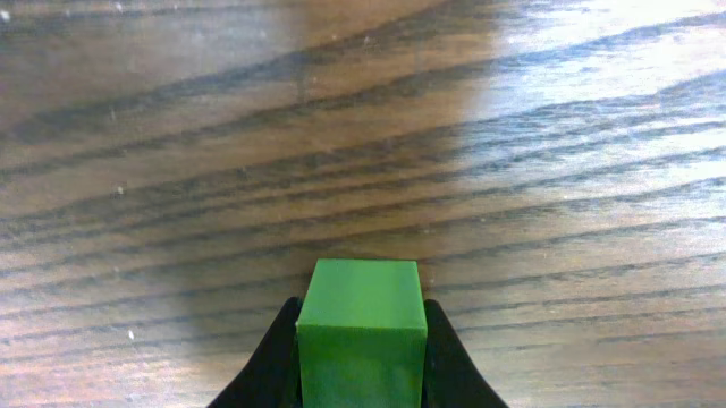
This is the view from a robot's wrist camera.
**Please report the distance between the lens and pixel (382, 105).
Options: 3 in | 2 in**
3 in

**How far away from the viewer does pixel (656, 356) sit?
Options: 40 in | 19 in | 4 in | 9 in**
4 in

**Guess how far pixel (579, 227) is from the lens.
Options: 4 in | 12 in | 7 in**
4 in

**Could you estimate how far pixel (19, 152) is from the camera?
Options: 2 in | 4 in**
4 in

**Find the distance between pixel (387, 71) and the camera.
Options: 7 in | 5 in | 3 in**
3 in

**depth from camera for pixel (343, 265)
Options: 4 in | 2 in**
4 in

